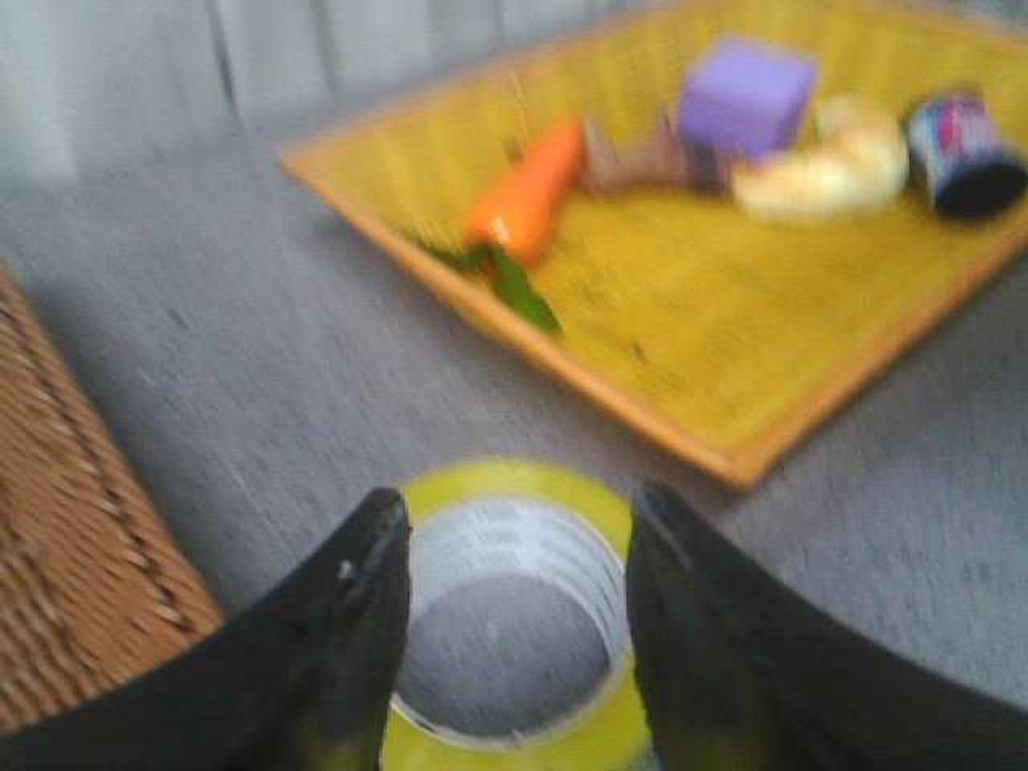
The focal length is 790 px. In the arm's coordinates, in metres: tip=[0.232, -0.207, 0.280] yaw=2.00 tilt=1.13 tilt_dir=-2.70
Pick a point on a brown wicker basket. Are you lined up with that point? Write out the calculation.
Brown wicker basket: pixel (101, 598)
Spot straight below the gripper: below the image
Offset right in the image ≈ -0.131 m
Offset up in the image ≈ 0.067 m
Image right, in the arm's axes = (cos(yaw), sin(yaw)) = (cos(2.00), sin(2.00)) = (-0.416, 0.909)
Image up, in the arm's axes = (-sin(yaw), cos(yaw)) = (-0.909, -0.416)
Move = offset right · image right + offset up · image up = -0.131 · (-0.416, 0.909) + 0.067 · (-0.909, -0.416) = (-0.006, -0.147) m
New position = tip + move = (0.232, -0.207) + (-0.006, -0.147) = (0.226, -0.354) m
Distance to move = √((-0.006)² + (-0.147)²) = 0.147 m
Lined up (within 0.02 m)? 0.147 ≥ 0.02, so no
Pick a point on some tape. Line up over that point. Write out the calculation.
Tape: pixel (493, 521)
Spot straight below the gripper: below the image
Offset right in the image ≈ -0.006 m
Offset up in the image ≈ 0.103 m
Image right, in the arm's axes = (cos(yaw), sin(yaw)) = (cos(2.00), sin(2.00)) = (-0.416, 0.909)
Image up, in the arm's axes = (-sin(yaw), cos(yaw)) = (-0.909, -0.416)
Move = offset right · image right + offset up · image up = -0.006 · (-0.416, 0.909) + 0.103 · (-0.909, -0.416) = (-0.091, -0.048) m
New position = tip + move = (0.232, -0.207) + (-0.091, -0.048) = (0.141, -0.255) m
Distance to move = √((-0.091)² + (-0.048)²) = 0.103 m
Already lined up (within 0.02 m)? 0.103 ≥ 0.02, so no
